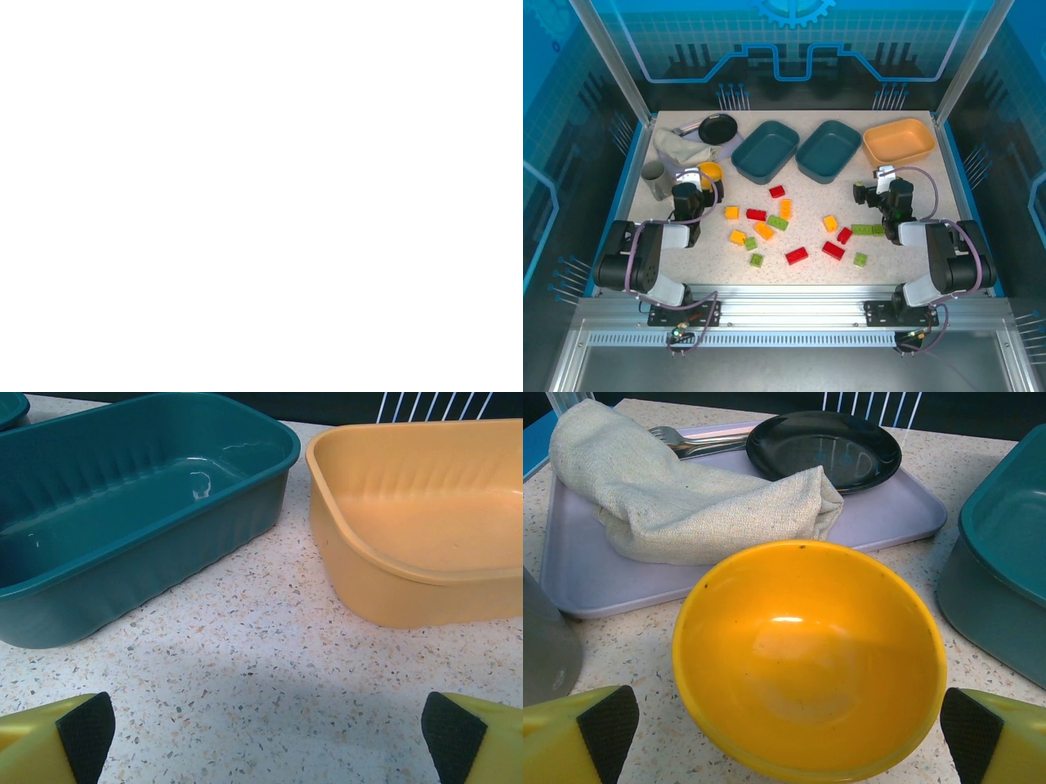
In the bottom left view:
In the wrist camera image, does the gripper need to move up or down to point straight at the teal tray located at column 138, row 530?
Up from the camera's view.
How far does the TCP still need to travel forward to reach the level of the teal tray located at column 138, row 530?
9.1 cm forward.
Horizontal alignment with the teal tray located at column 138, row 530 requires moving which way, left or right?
left
